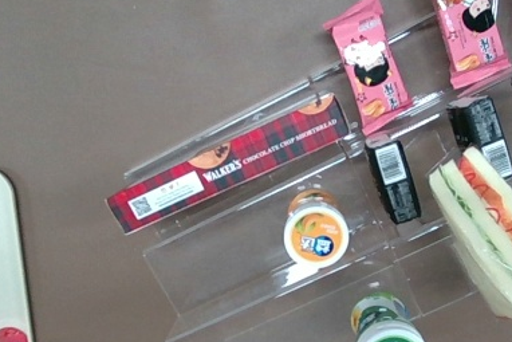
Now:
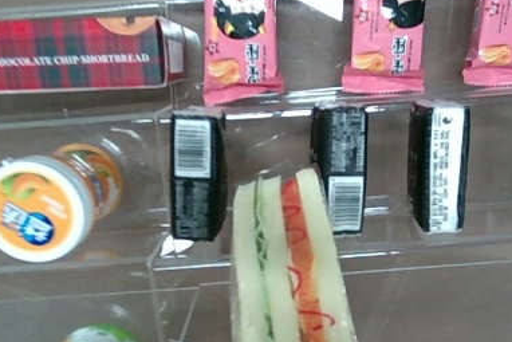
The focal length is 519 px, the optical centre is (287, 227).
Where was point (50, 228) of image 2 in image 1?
[330, 242]
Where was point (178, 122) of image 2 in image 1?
[377, 151]
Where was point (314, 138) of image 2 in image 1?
[458, 128]
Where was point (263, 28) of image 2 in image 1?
[390, 71]
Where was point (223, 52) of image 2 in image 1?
[369, 97]
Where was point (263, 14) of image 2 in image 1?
[387, 62]
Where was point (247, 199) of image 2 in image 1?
[439, 180]
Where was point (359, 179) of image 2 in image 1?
[501, 141]
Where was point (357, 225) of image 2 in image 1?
[510, 171]
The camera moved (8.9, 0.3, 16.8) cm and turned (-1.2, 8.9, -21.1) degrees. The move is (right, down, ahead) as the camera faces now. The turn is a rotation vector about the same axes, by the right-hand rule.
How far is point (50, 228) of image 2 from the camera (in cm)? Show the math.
Match in image 1: (330, 242)
Lens distortion: small
Corrected for the turn = (330, 242) rotated by (1.2, -8.9, 21.1) degrees = (245, 231)
Disparity in x = 245 - 50 = 195 px
Pixels from centre = 245 - 287 = -42 px
Depth = (focal length * move right - pixels from centre * move ahead) / disparity = (519 * 8.9 - (-42) * 16.8) / 195 = (4619.1 - (-705.6)) / 195 = 5324.7 / 195 = 27.3 cm
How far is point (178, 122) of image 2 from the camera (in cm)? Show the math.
Match in image 1: (377, 151)
Lens distortion: small
Corrected for the turn = (377, 151) rotated by (1.2, -8.9, 21.1) degrees = (320, 164)
Disparity in x = 320 - 178 = 142 px
Pixels from centre = 320 - 287 = 33 px
Depth = (focal length * move right - pixels from centre * move ahead) / disparity = (519 * 8.9 - 33 * 16.8) / 142 = (4619.1 - 554.4) / 142 = 4064.7 / 142 = 28.6 cm
